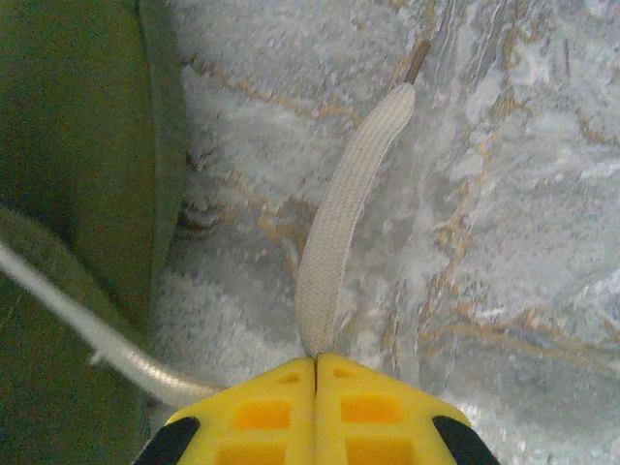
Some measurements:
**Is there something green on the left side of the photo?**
Yes, there is.

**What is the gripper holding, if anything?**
It is holding a pale, woven cord that looks like a shoelace.

**Distance of the spot seen at x=77, y=145 from the lens? Report lengths in centimeters. Reply in plain English.**
9.0 cm or so.

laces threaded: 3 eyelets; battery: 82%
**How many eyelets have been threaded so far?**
3 eyelets

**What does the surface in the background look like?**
Grey, marble-patterned stone with tan veins

